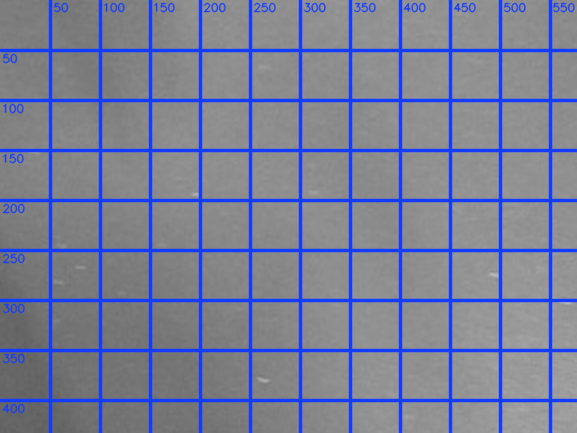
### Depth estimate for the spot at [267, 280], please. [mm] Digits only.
286

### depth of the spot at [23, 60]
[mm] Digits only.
265

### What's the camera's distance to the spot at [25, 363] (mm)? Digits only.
289

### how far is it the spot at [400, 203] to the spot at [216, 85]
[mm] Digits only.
69

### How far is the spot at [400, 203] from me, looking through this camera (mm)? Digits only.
282

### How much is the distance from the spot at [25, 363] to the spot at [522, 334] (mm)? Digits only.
166

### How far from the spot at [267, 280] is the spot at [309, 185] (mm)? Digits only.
35

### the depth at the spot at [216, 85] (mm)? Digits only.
270

